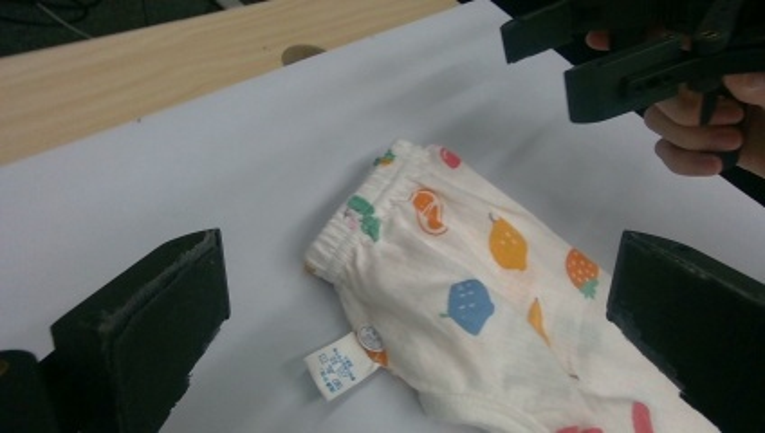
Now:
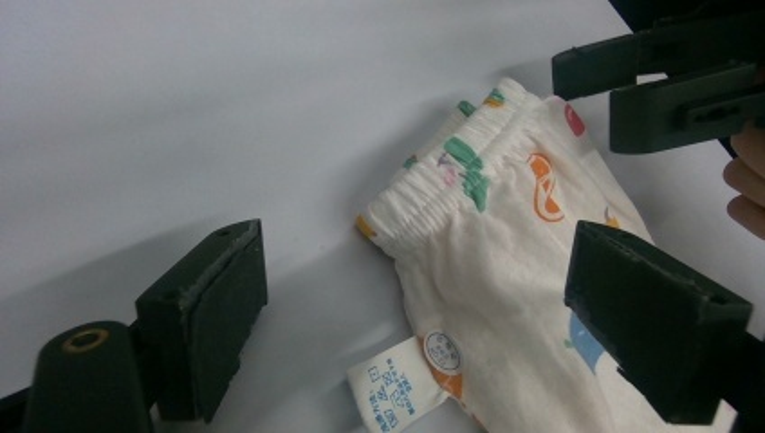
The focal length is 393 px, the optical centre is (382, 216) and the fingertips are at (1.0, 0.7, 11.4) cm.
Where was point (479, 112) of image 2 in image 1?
[375, 172]
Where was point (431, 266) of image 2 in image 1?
[351, 283]
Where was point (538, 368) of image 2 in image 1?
[431, 335]
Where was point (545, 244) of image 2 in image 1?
[426, 252]
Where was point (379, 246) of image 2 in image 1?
[321, 277]
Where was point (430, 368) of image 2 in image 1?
[364, 350]
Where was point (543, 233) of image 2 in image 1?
[423, 246]
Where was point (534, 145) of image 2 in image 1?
[417, 185]
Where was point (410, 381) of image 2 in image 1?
[351, 360]
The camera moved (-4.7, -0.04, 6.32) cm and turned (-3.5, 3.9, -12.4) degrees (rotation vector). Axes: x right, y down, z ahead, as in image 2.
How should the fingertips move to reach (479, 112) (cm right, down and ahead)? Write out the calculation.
In image 1: (375, 172)
Lens distortion: small
With the camera's turn undone = (375, 172) rotated by (3.5, -3.9, 12.4) degrees = (361, 144)
Parallax in x = 361 − 479 = -118 px
Pixels from centre = 361 − 382 = -21 px
Depth = (focal length × move right − pixels from centre × move ahead) ÷ parallax = (393 × (-4.7) − (-21) × 6.32) ÷ (-118) = (-1847.1 − (-132.72)) ÷ (-118) = -1714.38 ÷ (-118) = 14.5 cm
Right of the camera = (x − centre x) × depth ÷ focal length = (479 − 382) × 14.5 ÷ 393 = 3.6 cm
Down from the camera = (y − centre y) × depth ÷ focal length = (112 − 216) × 14.5 ÷ 393 = -3.8 cm
From the fingertips = (right, down, depth) − fingertips = (3.6, -3.8, 14.5) − (1.0, 0.7, 11.4) = (2.6, -4.5, 3.1) cm
Between the fingers? no
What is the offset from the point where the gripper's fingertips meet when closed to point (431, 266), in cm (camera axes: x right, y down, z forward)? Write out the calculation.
In image 1: (351, 283)
Lens distortion: small
With the camera's turn undone = (351, 283) rotated by (3.5, -3.9, 12.4) degrees = (313, 248)
Parallax in x = 313 − 431 = -118 px
Pixels from centre = 313 − 382 = -69 px
Depth = (focal length × move right − pixels from centre × move ahead) ÷ parallax = (393 × (-4.7) − (-69) × 6.32) ÷ (-118) = (-1847.1 − (-436.08)) ÷ (-118) = -1411.02 ÷ (-118) = 12.0 cm
Right of the camera = (x − centre x) × depth ÷ focal length = (431 − 382) × 12.0 ÷ 393 = 1.5 cm
Down from the camera = (y − centre y) × depth ÷ focal length = (266 − 216) × 12.0 ÷ 393 = 1.5 cm
From the fingertips = (right, down, depth) − fingertips = (1.5, 1.5, 12.0) − (1.0, 0.7, 11.4) = (0.5, 0.8, 0.6) cm
Between the fingers? yes
